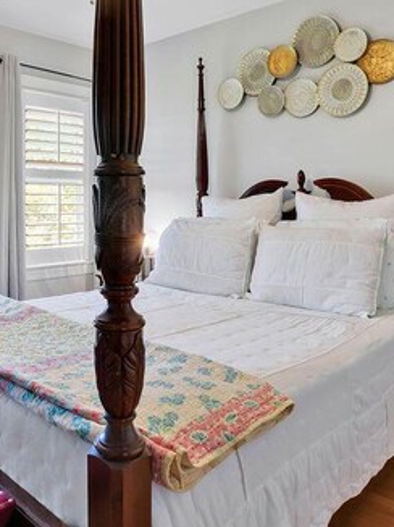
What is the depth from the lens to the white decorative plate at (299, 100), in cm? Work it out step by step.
Edges: (301, 78), (301, 118)
Actual span parallel to the image plane ≈ 26.5 cm
Span in the image = 118 - 78 = 40 px
Focal length ≈ 490 px
Distance = focal length × actual span / span in the image = 490 × 26.5 / 40 = 324.6 cm
